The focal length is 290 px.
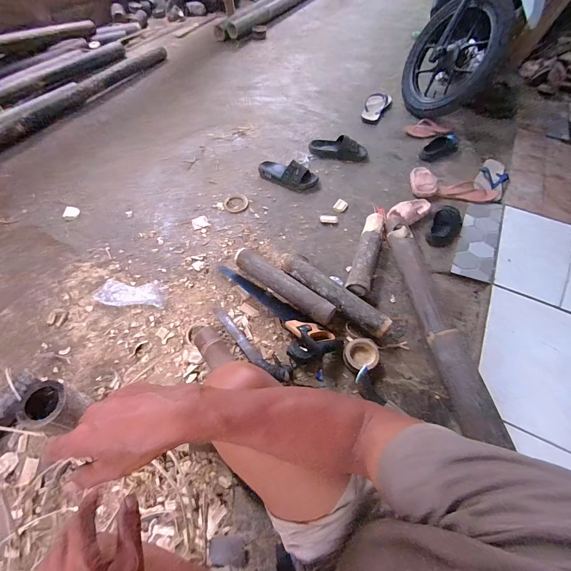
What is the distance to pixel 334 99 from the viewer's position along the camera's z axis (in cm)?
145.7

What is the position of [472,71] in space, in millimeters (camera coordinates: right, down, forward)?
(824, -943, 1292)

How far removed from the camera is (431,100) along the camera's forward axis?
1.455 metres

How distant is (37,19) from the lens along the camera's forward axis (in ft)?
4.996

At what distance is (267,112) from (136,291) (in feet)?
3.250

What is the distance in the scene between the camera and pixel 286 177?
1164 millimetres

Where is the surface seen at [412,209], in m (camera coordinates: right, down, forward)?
(0.460, -0.276, 1.062)

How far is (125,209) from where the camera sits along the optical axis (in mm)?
1110

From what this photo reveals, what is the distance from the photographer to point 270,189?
117.4cm

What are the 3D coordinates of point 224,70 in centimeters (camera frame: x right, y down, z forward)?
(-31.1, -110.1, 149.8)

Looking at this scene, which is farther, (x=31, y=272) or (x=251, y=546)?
(x=31, y=272)

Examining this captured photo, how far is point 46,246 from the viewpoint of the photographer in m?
0.926

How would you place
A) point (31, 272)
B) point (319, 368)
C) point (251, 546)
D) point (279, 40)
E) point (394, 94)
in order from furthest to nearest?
point (279, 40), point (394, 94), point (31, 272), point (319, 368), point (251, 546)

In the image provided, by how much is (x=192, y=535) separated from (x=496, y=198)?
141.6cm

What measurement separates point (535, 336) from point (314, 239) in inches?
27.82

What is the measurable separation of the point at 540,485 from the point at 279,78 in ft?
5.824

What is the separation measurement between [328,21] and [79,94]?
1453 mm

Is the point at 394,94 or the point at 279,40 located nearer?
the point at 394,94

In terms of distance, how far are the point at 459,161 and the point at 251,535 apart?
4.370ft

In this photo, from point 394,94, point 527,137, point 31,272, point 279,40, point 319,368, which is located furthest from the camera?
point 279,40

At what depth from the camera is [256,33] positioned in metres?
1.747

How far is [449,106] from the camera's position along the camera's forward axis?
55.76 inches

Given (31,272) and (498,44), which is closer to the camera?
(31,272)
